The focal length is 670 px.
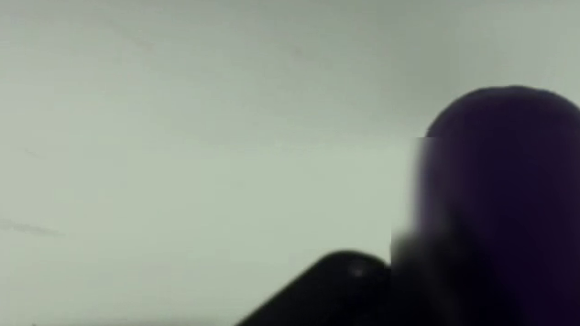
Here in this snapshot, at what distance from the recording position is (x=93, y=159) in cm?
31.6

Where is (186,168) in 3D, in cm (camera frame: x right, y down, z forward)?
(-4.5, 0.2, 31.0)

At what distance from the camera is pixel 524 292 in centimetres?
12.7

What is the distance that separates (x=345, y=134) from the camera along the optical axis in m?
0.292

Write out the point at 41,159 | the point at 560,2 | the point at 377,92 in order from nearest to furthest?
1. the point at 560,2
2. the point at 377,92
3. the point at 41,159

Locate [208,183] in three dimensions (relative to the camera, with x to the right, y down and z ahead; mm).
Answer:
(-36, 9, 311)

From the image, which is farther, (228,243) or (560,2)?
(228,243)

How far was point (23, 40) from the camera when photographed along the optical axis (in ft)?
0.983

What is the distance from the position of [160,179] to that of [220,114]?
43 millimetres

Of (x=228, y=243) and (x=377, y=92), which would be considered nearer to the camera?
(x=377, y=92)

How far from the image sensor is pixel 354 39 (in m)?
0.277

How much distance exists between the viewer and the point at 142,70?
29.6 centimetres

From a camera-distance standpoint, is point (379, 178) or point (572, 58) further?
point (379, 178)

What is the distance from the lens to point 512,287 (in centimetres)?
12.8

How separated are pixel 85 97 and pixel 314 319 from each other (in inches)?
8.83

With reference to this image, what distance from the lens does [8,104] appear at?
312 mm

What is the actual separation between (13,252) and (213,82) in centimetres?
13.2

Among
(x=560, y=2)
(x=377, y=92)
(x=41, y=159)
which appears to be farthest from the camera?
(x=41, y=159)

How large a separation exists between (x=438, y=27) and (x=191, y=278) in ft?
0.540

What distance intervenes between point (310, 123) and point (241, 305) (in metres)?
0.099

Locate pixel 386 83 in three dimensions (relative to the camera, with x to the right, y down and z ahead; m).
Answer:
(0.041, -0.034, 0.281)

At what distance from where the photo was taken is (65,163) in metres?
0.318

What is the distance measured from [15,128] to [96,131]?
36 mm
